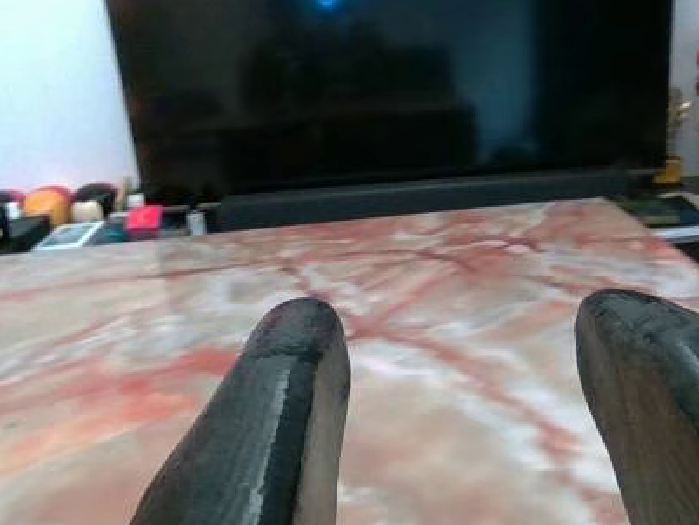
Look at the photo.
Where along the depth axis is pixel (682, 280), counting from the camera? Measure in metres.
0.58 m
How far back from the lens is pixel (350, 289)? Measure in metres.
0.64 m
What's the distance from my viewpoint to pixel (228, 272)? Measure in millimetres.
731 mm
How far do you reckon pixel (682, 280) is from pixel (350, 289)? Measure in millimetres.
288 mm
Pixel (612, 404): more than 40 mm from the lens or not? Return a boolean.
true
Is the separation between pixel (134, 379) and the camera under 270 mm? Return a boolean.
false
